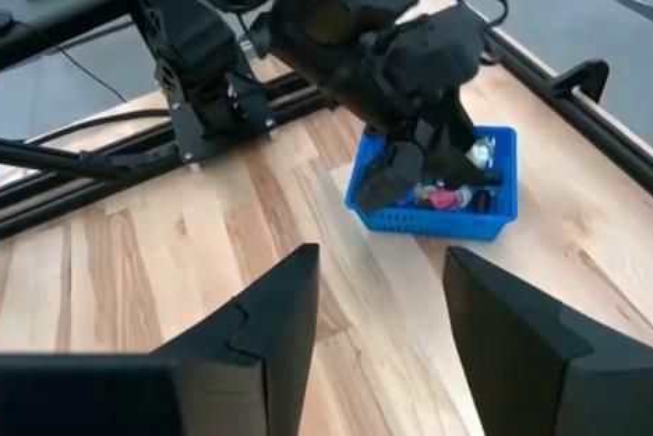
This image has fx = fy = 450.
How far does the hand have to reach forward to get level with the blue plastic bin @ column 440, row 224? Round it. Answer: Around 0.29 m to go.
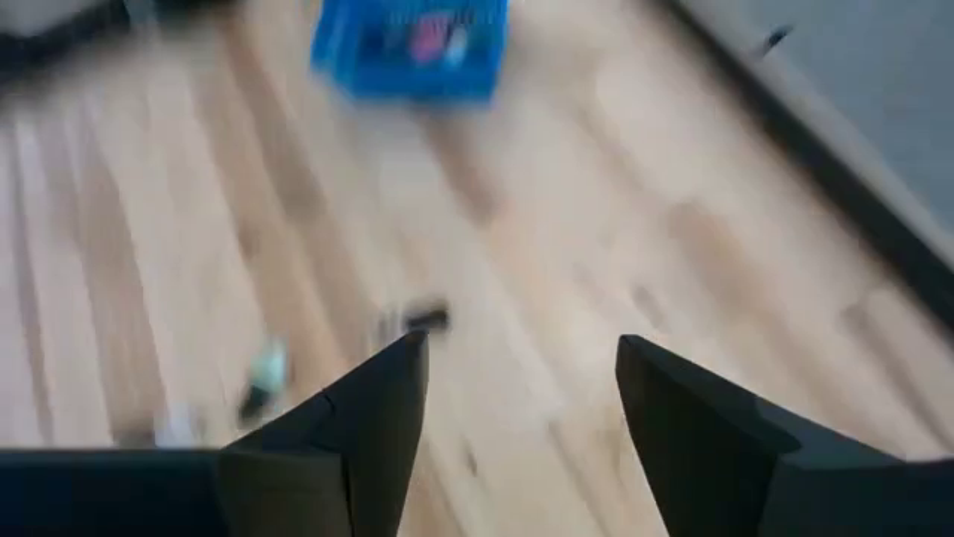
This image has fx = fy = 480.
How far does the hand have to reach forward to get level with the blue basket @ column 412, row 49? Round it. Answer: Around 0.34 m to go.
